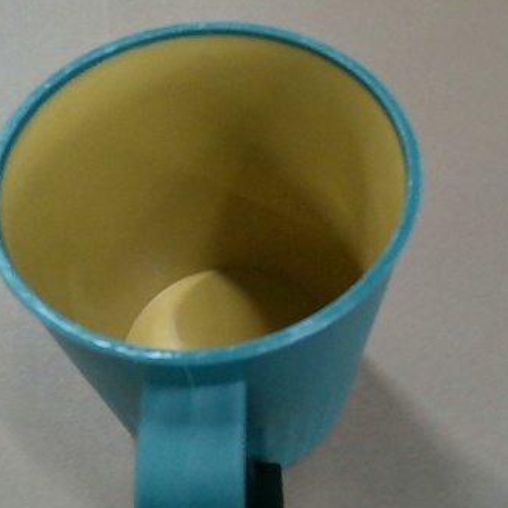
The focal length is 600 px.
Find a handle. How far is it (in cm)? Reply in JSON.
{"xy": [196, 467], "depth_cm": 9.6}
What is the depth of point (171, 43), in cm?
12.3
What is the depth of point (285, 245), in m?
0.179
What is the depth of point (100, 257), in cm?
15.2
